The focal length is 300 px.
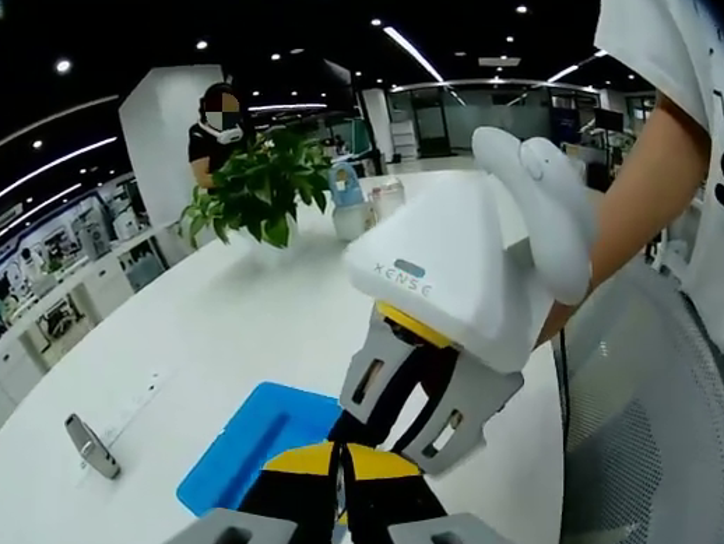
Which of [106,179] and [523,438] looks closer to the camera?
[523,438]

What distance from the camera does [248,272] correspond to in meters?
0.741

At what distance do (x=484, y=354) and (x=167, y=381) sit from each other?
0.507 metres

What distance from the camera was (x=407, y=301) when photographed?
0.255 ft

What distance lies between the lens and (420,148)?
572.9 centimetres

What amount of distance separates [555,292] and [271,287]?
2.029ft

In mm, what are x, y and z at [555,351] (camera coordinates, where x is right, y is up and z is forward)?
(260, -99, 321)

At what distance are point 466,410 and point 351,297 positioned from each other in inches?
16.66

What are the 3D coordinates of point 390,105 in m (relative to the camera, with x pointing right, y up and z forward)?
(0.633, 3.471, 5.424)

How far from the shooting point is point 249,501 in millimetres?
54

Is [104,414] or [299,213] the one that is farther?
[299,213]

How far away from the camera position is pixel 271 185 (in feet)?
1.985

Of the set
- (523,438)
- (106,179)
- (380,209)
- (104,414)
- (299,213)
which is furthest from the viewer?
(106,179)

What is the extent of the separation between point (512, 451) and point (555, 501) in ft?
0.243

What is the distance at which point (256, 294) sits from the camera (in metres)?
0.614

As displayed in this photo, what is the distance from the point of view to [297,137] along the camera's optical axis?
649 millimetres

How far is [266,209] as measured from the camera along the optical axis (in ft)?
2.054

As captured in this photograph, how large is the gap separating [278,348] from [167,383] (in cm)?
21.2

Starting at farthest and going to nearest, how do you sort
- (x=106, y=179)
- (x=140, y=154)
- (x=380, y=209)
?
(x=106, y=179)
(x=140, y=154)
(x=380, y=209)

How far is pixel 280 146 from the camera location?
630mm

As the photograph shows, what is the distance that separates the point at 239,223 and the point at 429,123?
581.6 centimetres

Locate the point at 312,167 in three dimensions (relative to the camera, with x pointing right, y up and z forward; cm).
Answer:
(-11.4, 25.0, 66.1)
